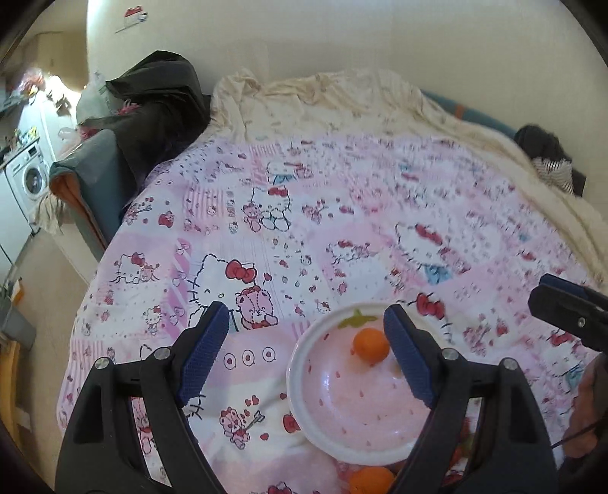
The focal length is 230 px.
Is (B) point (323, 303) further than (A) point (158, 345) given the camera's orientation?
Yes

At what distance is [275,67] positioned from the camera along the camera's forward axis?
1.13m

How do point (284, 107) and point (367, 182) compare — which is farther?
point (284, 107)

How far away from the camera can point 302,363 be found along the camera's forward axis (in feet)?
0.75

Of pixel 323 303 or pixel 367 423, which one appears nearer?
pixel 367 423

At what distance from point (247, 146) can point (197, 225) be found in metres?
0.44

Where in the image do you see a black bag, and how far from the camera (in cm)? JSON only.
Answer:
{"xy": [160, 99], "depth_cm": 68.8}

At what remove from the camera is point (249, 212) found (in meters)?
0.41

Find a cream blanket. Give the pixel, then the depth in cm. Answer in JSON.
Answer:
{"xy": [342, 99], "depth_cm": 107.9}

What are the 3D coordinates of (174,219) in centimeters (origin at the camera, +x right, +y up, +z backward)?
(-21.8, 4.0, -34.6)

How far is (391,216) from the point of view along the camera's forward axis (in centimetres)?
42.1

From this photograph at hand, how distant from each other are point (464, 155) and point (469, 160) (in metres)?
0.04

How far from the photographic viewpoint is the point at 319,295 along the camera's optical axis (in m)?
0.30

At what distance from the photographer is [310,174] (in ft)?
1.71

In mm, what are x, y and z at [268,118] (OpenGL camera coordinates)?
(-175, 581, -969)

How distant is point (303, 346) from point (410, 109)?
1323mm

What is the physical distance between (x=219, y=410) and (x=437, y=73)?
5.535 ft

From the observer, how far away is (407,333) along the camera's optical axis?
0.09 m

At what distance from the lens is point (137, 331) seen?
0.691ft
